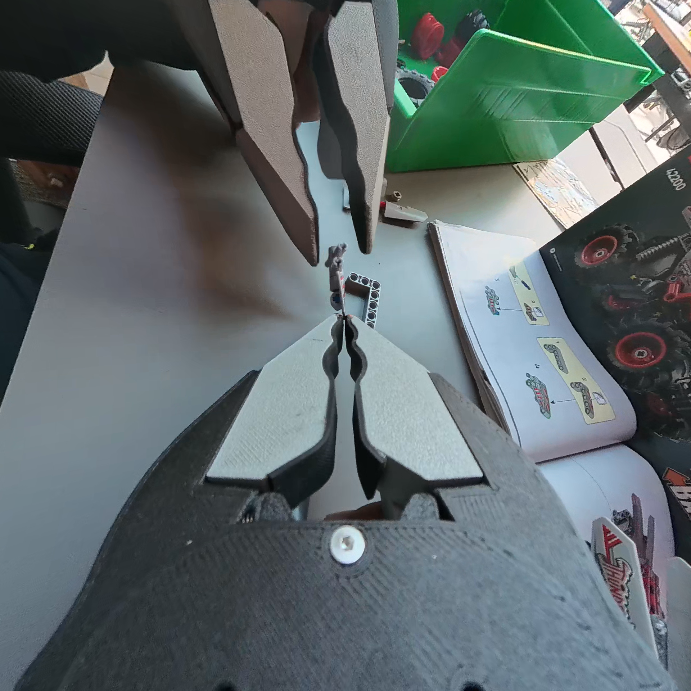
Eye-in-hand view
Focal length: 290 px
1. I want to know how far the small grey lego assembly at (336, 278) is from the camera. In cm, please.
15 centimeters
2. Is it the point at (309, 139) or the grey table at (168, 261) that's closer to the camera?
The grey table at (168, 261)
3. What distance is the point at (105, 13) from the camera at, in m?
0.18 meters
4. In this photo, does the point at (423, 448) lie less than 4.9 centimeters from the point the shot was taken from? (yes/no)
No
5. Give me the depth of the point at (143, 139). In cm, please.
18 centimeters
